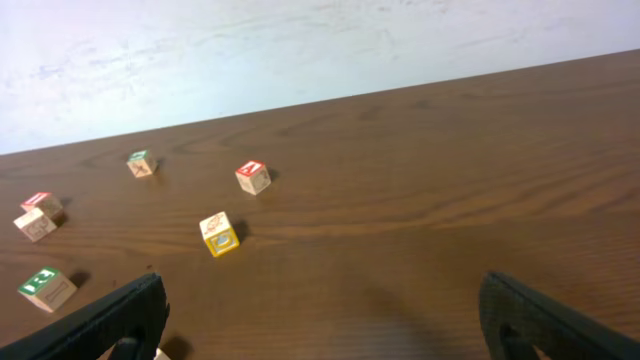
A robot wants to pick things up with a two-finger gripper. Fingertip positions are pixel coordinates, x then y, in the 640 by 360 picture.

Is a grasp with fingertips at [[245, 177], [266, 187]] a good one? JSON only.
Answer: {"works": true}

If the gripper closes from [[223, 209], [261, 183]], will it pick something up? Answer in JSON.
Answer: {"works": false, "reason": "finger_hits_object"}

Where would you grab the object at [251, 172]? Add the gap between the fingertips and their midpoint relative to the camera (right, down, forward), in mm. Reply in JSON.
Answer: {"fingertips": [[233, 184], [277, 183]], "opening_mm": 64, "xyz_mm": [-82, 7, 426]}

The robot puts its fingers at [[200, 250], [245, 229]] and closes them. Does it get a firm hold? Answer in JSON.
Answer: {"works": true}

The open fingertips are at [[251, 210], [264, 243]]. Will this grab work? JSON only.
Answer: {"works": false, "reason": "misses"}

